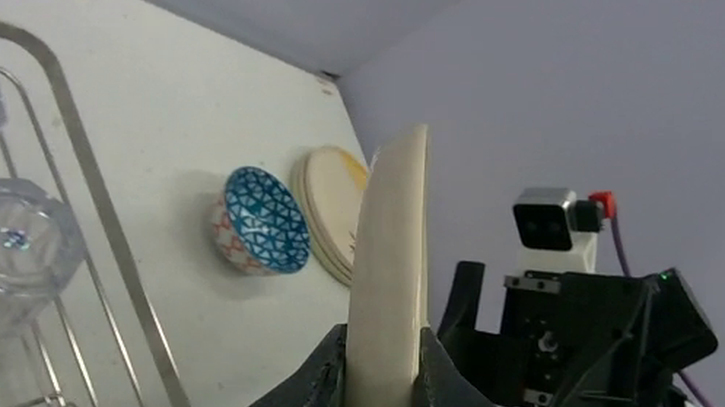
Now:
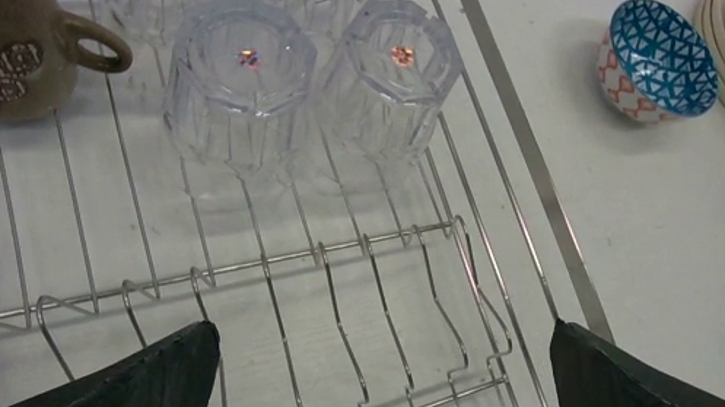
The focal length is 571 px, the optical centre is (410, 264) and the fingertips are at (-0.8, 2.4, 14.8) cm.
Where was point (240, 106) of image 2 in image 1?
out of view
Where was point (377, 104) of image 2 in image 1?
out of view
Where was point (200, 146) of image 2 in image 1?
out of view
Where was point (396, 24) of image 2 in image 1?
[7, 202]
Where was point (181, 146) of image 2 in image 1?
out of view
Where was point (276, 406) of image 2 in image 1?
out of view
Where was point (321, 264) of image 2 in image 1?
out of view
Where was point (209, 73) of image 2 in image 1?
out of view
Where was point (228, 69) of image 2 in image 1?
out of view
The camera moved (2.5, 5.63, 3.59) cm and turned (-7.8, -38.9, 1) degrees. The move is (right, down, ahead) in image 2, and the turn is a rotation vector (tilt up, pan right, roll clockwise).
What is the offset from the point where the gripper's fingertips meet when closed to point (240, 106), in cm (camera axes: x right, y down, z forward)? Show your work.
Match in image 1: out of view, so can't triangulate
Depth: about 26.0 cm
Right of the camera = (x - centre x) * depth / focal length = (240 - 410) * 26.0 / 571 = -7.7 cm
Down from the camera = (y - centre y) * depth / focal length = (106 - 264) * 26.0 / 571 = -7.2 cm
From the fingertips = (right, down, depth) - fingertips = (-7.7, -7.2, 26.0) - (-0.8, 2.4, 14.8) = (-6.9, -9.6, 11.2) cm
Between the fingers? no
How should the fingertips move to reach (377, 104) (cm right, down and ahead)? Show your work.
Match in image 1: out of view, so can't triangulate
Depth: about 29.9 cm
Right of the camera = (x - centre x) * depth / focal length = (377 - 410) * 29.9 / 571 = -1.7 cm
Down from the camera = (y - centre y) * depth / focal length = (104 - 264) * 29.9 / 571 = -8.4 cm
From the fingertips = (right, down, depth) - fingertips = (-1.7, -8.4, 29.9) - (-0.8, 2.4, 14.8) = (-0.9, -10.8, 15.1) cm
Between the fingers? no
